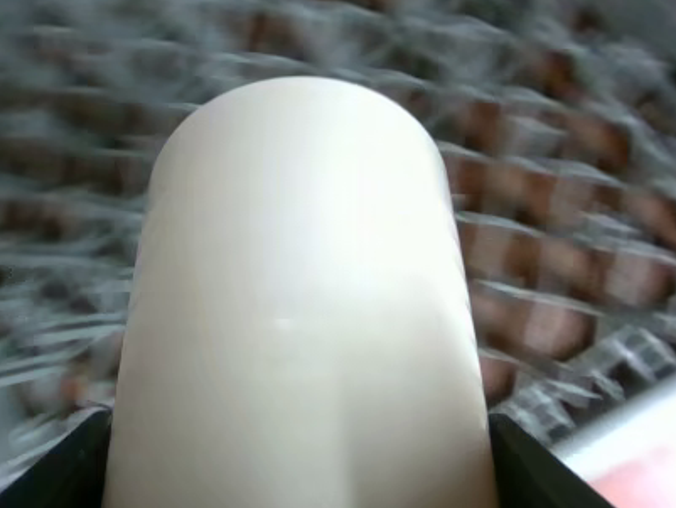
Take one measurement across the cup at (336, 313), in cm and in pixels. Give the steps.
Actual span ≈ 6.1 cm
Opposite edges: (130, 313), (469, 313)
Span in pixels = 469 − 130 = 339 px
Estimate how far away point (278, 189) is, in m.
0.093
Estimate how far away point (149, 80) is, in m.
0.370
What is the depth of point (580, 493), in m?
0.067
